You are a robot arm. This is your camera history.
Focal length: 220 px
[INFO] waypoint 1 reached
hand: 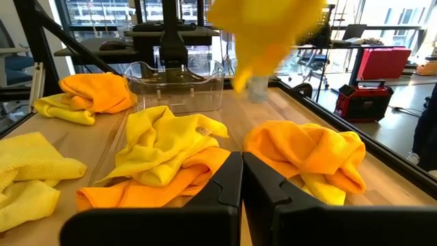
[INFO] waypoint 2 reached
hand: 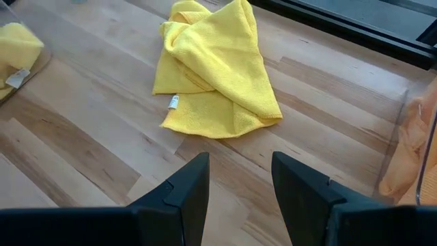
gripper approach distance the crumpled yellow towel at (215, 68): 20 cm.
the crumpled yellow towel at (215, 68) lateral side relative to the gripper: Left.
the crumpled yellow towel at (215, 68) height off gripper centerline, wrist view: 2 cm up.
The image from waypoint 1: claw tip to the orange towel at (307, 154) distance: 25 cm.
